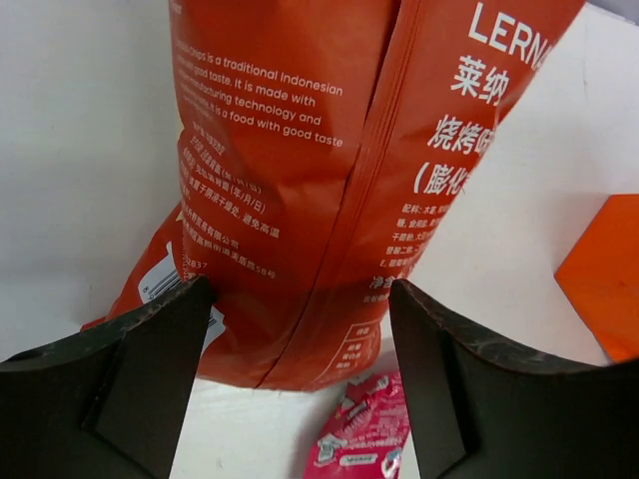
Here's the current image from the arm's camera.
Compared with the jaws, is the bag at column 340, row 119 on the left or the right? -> Right
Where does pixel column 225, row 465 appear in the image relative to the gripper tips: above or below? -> Below
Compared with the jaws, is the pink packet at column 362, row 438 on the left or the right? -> Right
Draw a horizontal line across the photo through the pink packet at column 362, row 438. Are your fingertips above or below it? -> Above
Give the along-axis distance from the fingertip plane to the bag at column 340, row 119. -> 1.3 centimeters
